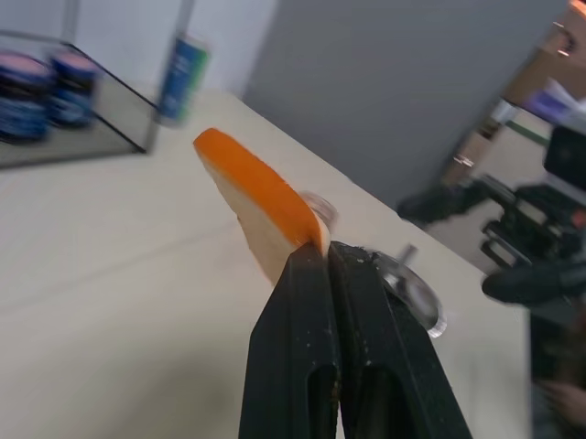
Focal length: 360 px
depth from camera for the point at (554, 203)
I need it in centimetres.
23.5 centimetres
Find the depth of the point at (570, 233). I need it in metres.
0.222 metres
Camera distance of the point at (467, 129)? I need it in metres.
0.832 metres
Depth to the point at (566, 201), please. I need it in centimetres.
23.3 centimetres
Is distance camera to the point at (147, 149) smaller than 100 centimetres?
yes
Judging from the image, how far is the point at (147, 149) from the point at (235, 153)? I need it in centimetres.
43.8 centimetres
